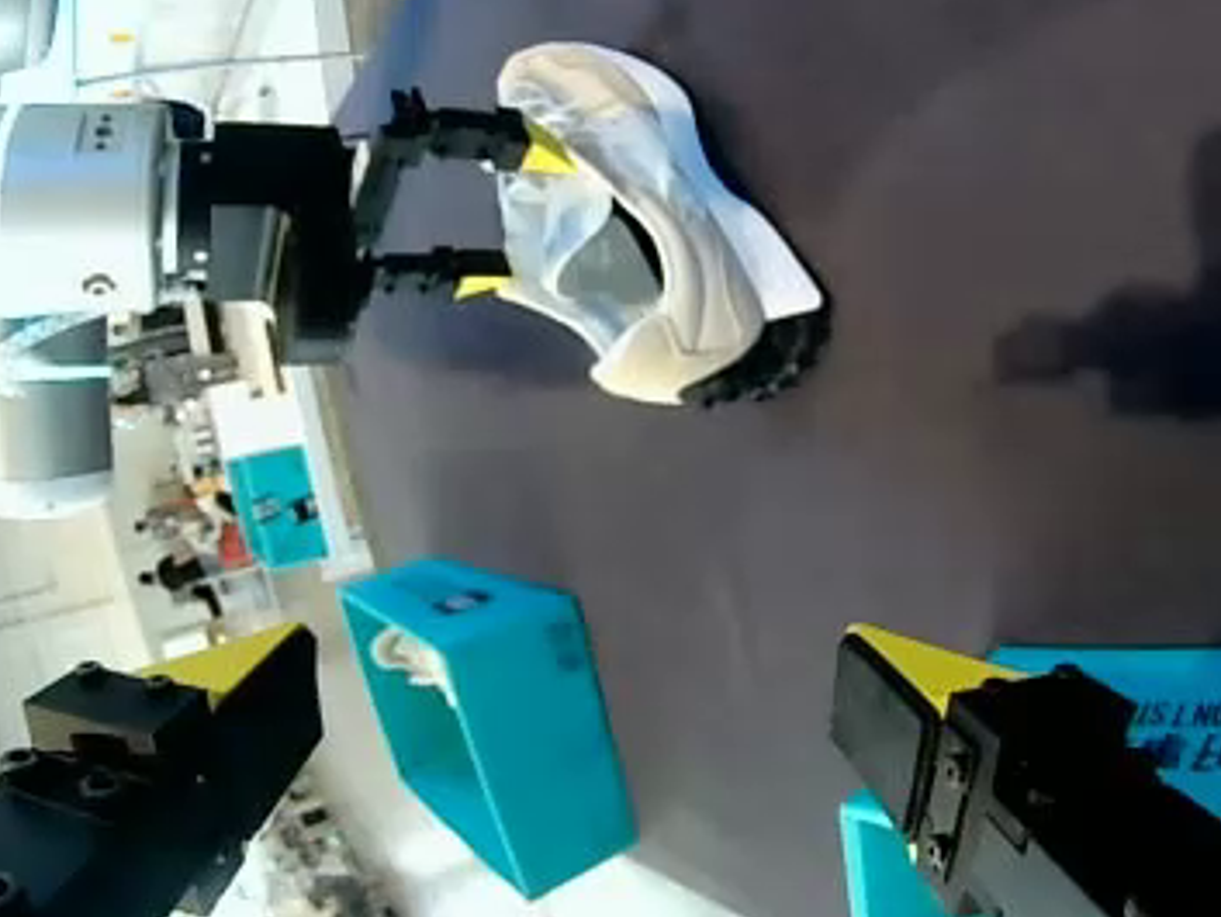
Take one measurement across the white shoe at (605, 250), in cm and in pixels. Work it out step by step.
True size ~ 13.0 cm
Edge pixels: (526, 305), (714, 176)
Apparent size = sqrt((714 - 526)**2 + (305 - 176)**2) = 228 px
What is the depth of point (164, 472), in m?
6.370
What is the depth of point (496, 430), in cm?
71.7
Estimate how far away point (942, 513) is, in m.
0.334
